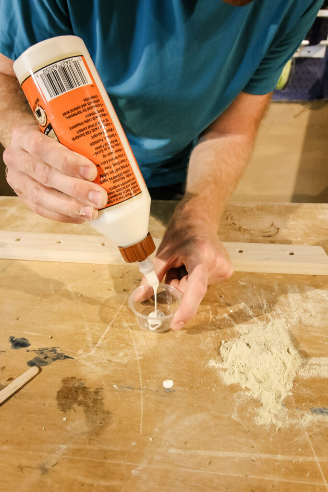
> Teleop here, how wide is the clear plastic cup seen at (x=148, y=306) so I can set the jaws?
I'd say 52 mm.
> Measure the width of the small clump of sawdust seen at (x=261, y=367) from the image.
Somewhere near 75 mm.
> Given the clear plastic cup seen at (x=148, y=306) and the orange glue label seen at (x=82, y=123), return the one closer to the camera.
The orange glue label, I think.
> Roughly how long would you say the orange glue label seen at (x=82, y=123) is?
Maybe 121 mm.
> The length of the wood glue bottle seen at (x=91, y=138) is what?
208 mm or so.
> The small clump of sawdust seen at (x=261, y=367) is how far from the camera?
Somewhere near 378 mm.
